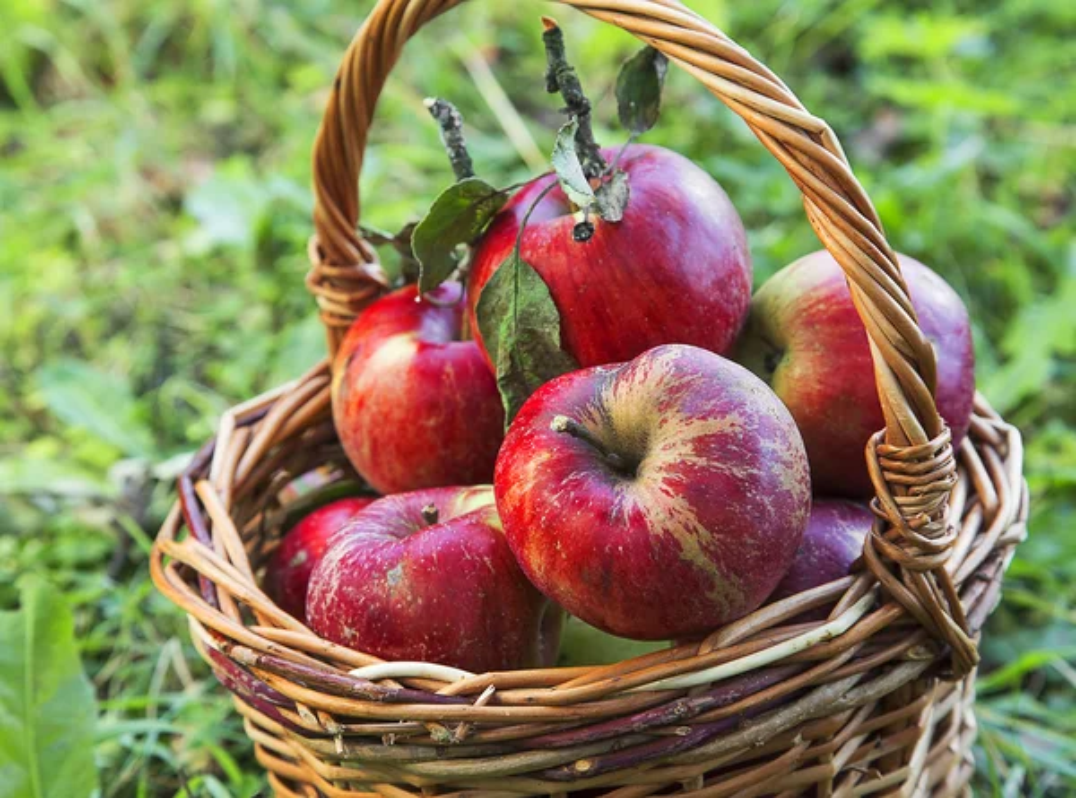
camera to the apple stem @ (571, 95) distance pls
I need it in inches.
18.1 inches
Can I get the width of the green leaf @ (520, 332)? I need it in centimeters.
2.1 centimeters
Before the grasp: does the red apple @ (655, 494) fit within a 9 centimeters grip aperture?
yep
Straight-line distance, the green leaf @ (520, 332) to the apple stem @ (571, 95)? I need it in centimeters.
6.7 centimeters
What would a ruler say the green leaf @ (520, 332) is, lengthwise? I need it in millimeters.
46 millimeters
